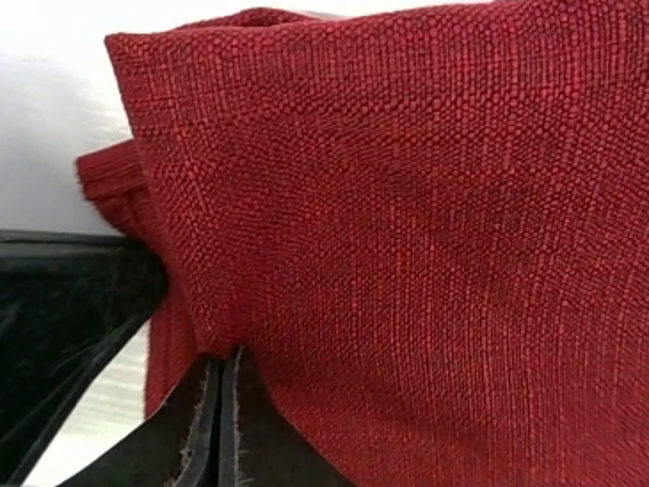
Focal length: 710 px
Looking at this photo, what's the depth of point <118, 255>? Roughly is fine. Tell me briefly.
Point <118, 255> appears at a camera distance of 14 cm.
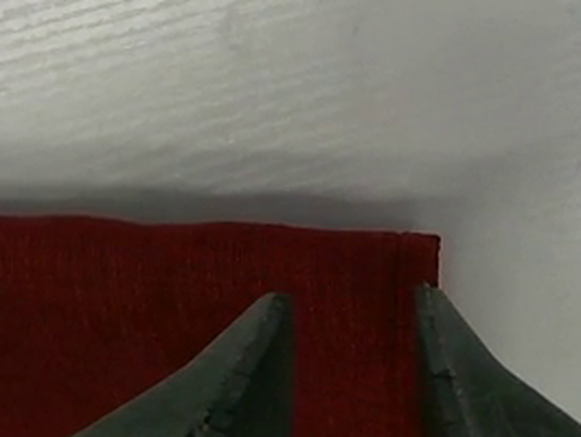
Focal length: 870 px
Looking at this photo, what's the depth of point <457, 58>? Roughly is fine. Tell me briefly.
Point <457, 58> appears at a camera distance of 19 cm.
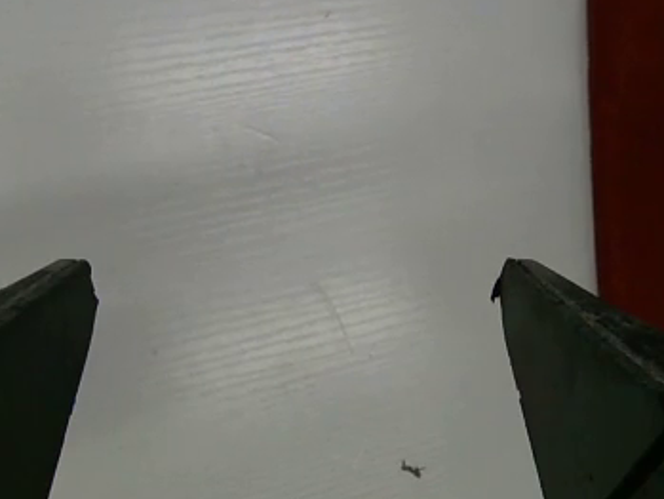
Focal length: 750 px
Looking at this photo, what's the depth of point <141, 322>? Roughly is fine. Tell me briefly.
Point <141, 322> appears at a camera distance of 28 cm.
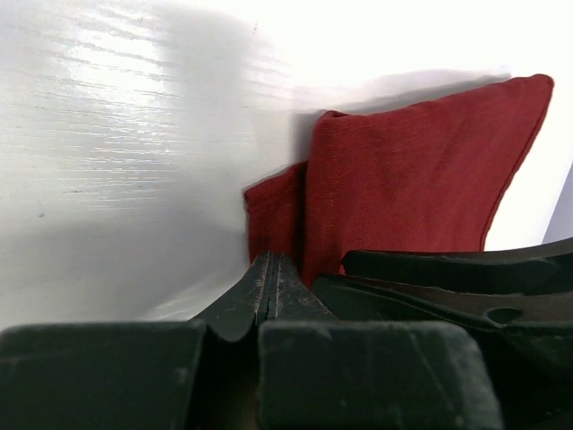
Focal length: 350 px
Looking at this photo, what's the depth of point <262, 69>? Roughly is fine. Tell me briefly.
Point <262, 69> appears at a camera distance of 13 cm.
